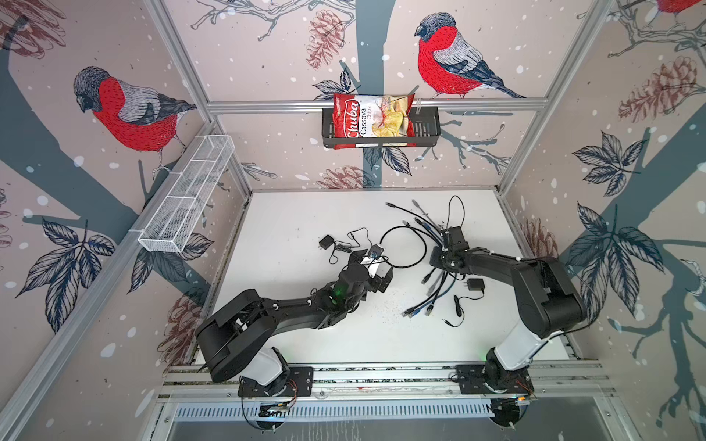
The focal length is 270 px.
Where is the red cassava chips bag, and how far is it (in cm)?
(355, 115), 90.9 cm
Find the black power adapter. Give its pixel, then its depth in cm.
(326, 241), 104.2 cm
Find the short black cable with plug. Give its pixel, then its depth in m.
(459, 310), 0.865 m
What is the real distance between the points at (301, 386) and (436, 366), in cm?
38.6
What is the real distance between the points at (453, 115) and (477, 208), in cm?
42.0
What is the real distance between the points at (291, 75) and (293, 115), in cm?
15.0
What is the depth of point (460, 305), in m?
0.884
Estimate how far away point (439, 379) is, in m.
0.758
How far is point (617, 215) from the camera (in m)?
0.708
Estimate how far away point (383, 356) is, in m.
0.797
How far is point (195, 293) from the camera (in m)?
0.901
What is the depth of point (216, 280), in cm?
100.5
